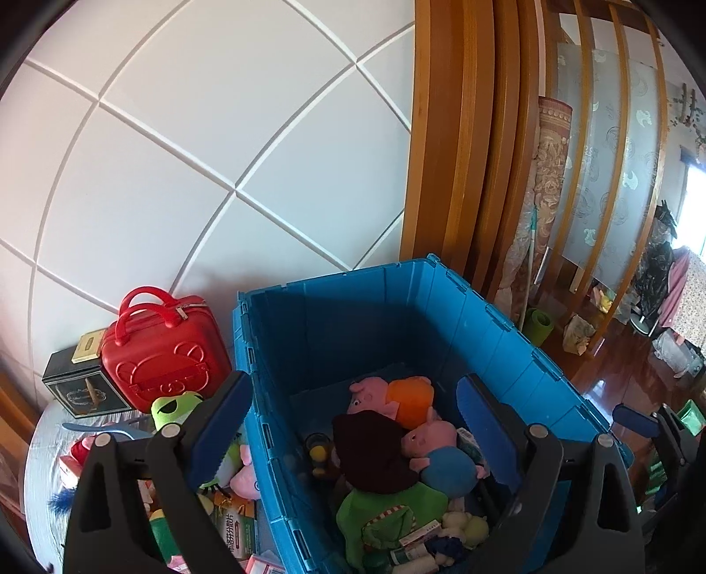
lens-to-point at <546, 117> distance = 0.67 m
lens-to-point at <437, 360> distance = 0.57 m
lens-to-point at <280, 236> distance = 0.65 m
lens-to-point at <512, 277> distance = 1.03 m
